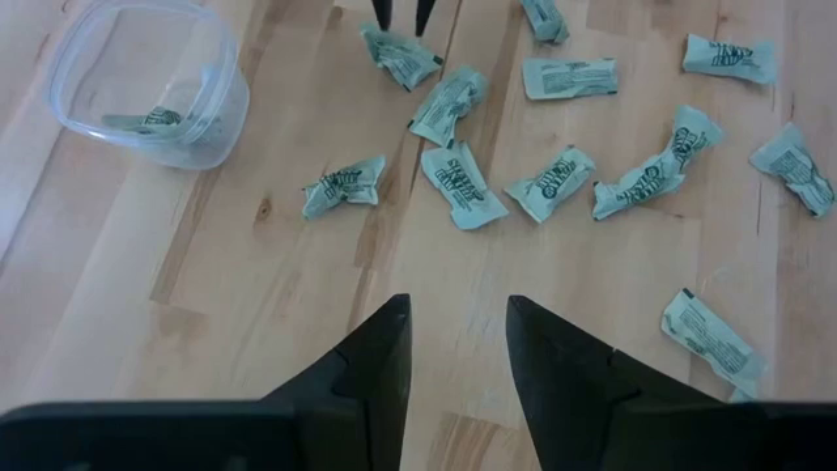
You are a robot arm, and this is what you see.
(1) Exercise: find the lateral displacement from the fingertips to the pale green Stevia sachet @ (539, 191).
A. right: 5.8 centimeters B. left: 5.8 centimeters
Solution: A
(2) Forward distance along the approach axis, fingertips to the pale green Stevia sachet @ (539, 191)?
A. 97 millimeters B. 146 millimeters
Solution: B
